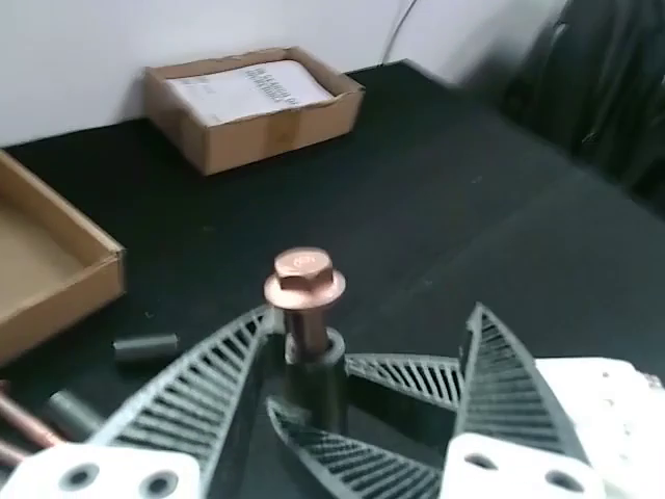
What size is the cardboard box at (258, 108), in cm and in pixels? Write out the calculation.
Actual span ≈ 21.1 cm
Edge pixels: (156, 124), (363, 92)
Apparent span = √((363 - 156)² + (124 - 92)²) = 209 px
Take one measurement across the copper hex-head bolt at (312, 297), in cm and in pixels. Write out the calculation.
Actual span ≈ 1.7 cm
Edge pixels: (286, 312), (344, 279)
Apparent span = √((344 - 286)² + (312 - 279)²) = 67 px
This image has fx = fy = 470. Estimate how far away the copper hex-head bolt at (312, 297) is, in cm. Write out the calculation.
Depth = focal length × actual span / apparent span = 470 × 1.7 / 67 = 11.9 cm
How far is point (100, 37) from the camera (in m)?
0.409
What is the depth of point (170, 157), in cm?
43.6
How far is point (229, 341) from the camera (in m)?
0.113
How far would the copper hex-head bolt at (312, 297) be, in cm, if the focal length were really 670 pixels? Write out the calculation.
Depth = focal length × actual span / apparent span = 670 × 1.7 / 67 = 17.0 cm
